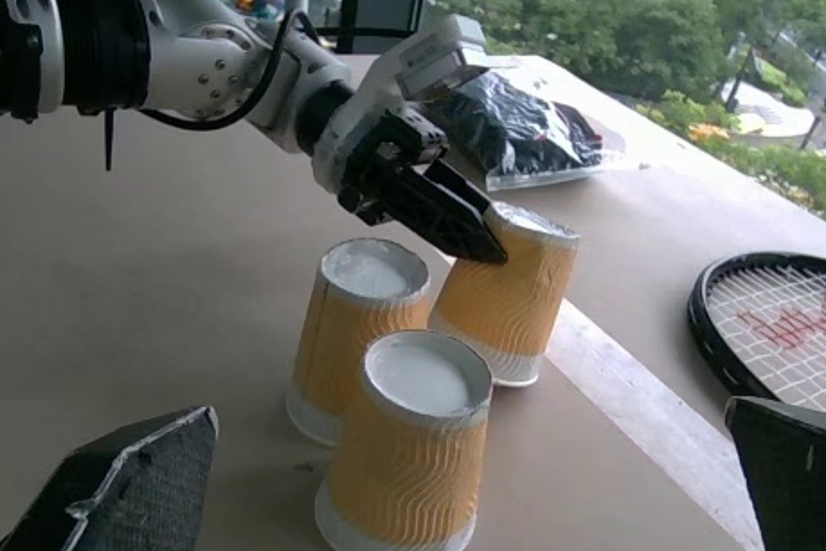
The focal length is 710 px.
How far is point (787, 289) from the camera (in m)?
0.513
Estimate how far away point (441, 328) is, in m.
0.394
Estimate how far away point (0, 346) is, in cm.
36.0
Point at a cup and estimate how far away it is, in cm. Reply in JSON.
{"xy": [398, 499], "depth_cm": 27.5}
